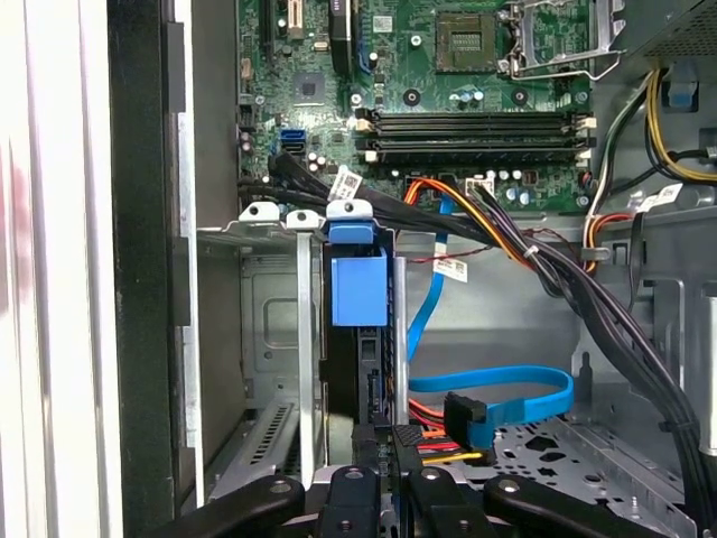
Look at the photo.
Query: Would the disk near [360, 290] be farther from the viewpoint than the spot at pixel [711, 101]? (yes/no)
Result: no
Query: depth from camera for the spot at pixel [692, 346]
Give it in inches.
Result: 9
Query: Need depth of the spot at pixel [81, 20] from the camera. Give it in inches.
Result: 13
